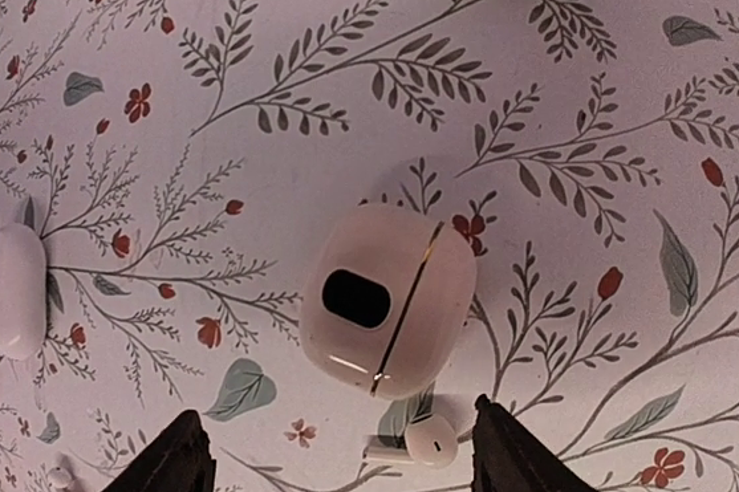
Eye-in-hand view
Q: How far should the white charging case seen at [388, 299] move left/right, up/down and forward/back, in the camera's frame, to reach where the adjacent earbud seen at [422, 444] is? (Unit: centimetres)
A: right: 1 cm, down: 5 cm and forward: 0 cm
Q: With fingers that open to 7 cm, is the white charging case seen at [388, 299] narrow enough for the gripper to close around it?
A: yes
